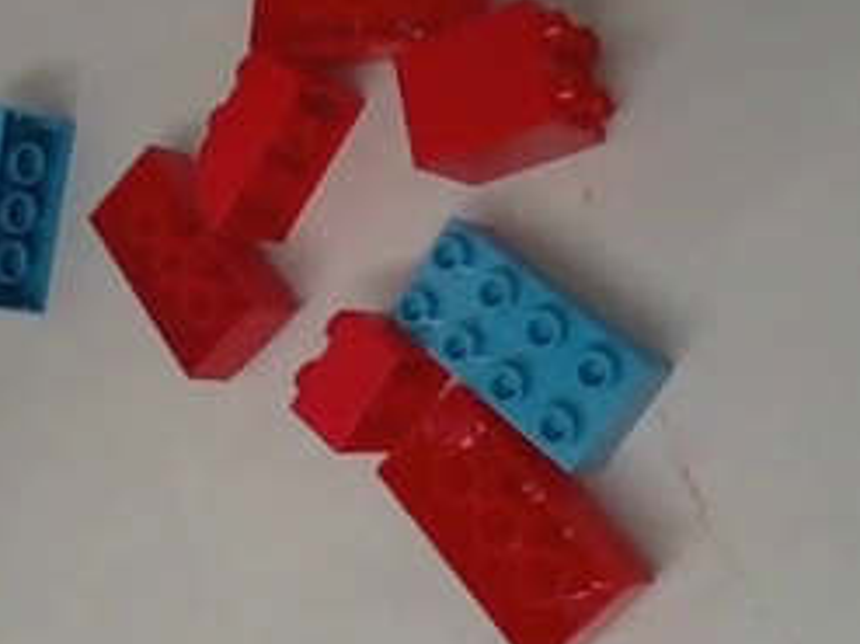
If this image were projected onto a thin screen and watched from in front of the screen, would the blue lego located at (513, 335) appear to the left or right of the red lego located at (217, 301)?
right
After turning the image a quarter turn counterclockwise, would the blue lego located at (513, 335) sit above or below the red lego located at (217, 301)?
above
